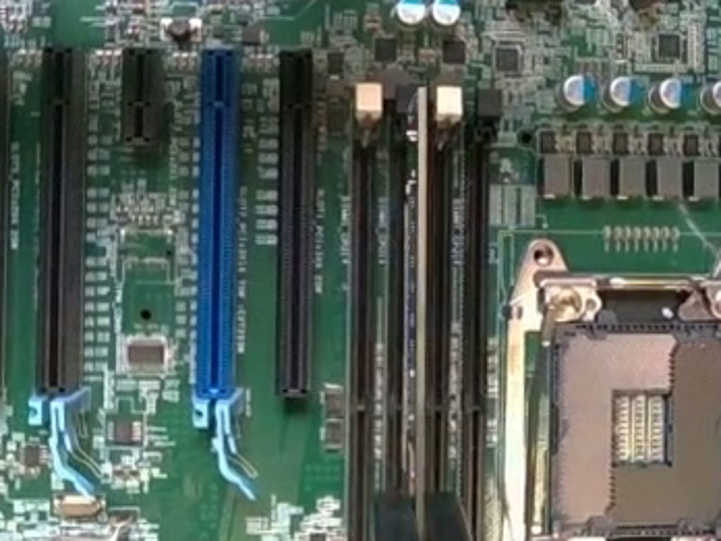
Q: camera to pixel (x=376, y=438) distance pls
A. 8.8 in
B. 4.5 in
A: A.
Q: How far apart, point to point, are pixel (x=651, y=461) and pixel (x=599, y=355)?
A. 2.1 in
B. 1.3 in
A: B.
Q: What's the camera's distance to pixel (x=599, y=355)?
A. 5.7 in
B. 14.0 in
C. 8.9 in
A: C.
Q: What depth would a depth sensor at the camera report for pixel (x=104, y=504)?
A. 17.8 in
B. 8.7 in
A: B.
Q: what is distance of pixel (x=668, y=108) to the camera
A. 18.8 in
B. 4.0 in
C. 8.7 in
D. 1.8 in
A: C.
